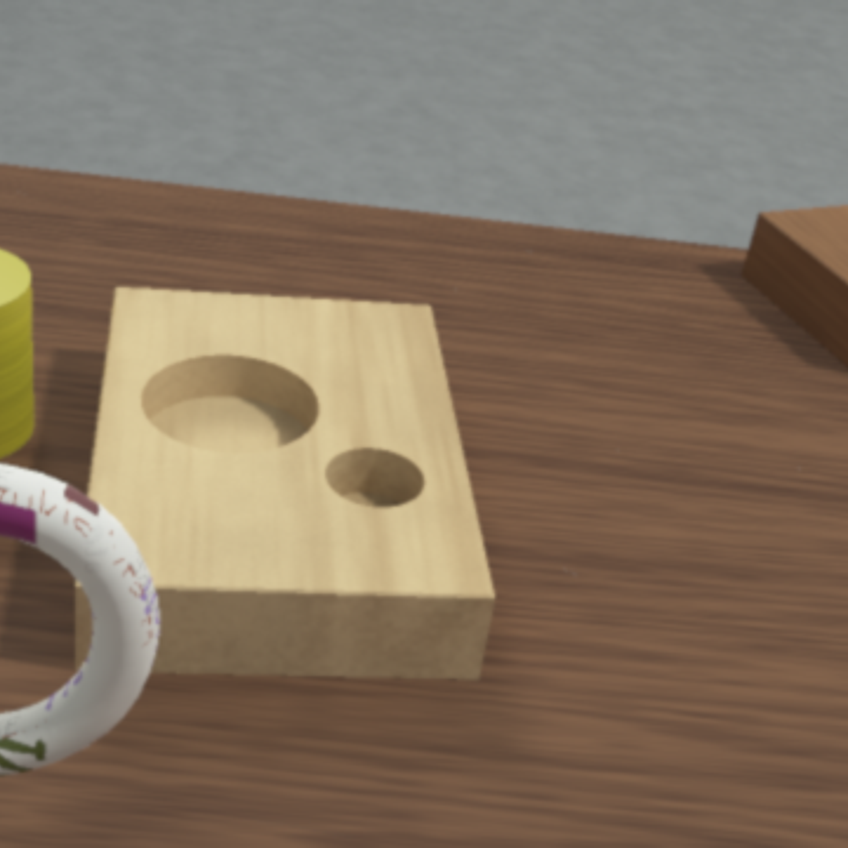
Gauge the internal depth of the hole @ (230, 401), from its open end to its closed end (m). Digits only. 0.01
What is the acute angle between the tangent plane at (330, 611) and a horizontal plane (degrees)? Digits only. 90
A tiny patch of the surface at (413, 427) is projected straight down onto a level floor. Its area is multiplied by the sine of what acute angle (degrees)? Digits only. 90
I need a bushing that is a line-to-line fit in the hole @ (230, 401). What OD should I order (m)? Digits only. 0.04
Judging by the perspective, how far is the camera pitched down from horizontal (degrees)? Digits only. 33
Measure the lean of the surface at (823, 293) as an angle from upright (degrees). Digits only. 0
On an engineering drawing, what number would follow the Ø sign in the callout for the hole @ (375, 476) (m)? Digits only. 0.02
